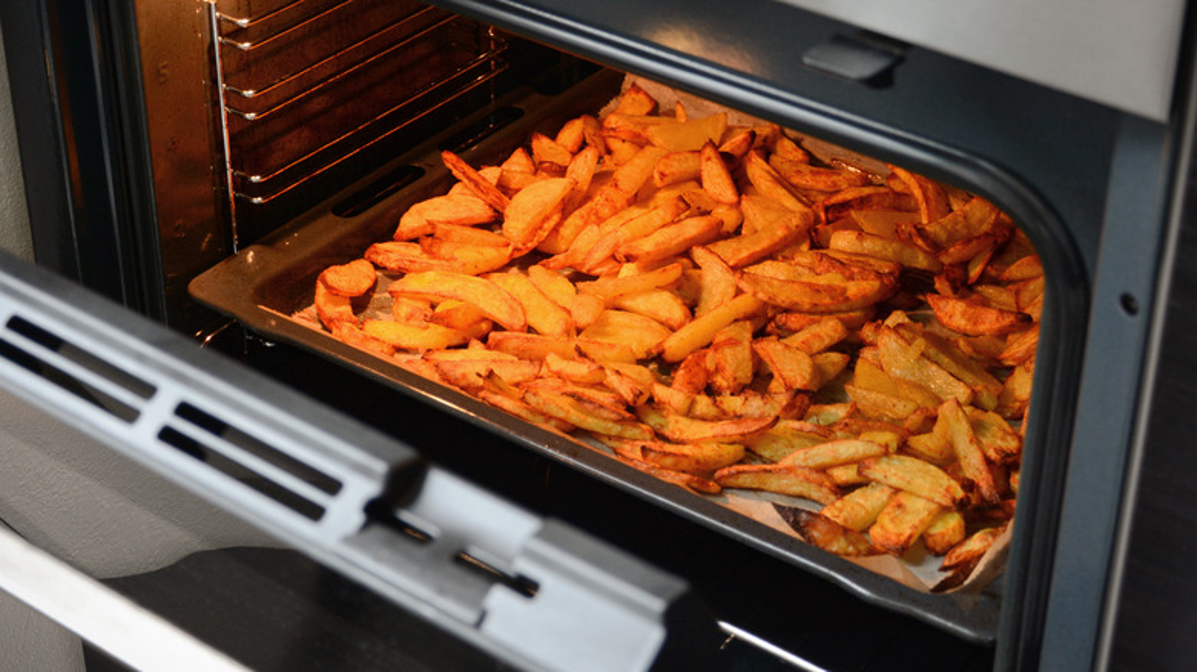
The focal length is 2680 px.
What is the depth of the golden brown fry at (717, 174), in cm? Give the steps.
Opposite edges: (707, 142), (732, 205)
Real size ≈ 3.7 cm
Apparent size = √((732 - 707)² + (205 - 142)²) = 68 px
Distance = focal length · real size / apparent size = 2680 · 3.7 / 68 = 145.8 cm
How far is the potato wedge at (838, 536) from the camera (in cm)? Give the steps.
Opposite edges: (790, 514), (876, 553)
Real size ≈ 4.5 cm
Apparent size = √((876 - 790)² + (553 - 514)²) = 94 px
Distance = focal length · real size / apparent size = 2680 · 4.5 / 94 = 128.3 cm
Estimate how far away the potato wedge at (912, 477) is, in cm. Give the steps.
Opposite edges: (861, 463), (965, 497)
Real size ≈ 5.3 cm
Apparent size = √((965 - 861)² + (497 - 463)²) = 109 px
Distance = focal length · real size / apparent size = 2680 · 5.3 / 109 = 130.3 cm
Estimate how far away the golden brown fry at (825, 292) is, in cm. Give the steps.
Opposite edges: (739, 286), (892, 292)
Real size ≈ 8.1 cm
Apparent size = √((892 - 739)² + (292 - 286)²) = 153 px
Distance = focal length · real size / apparent size = 2680 · 8.1 / 153 = 141.9 cm
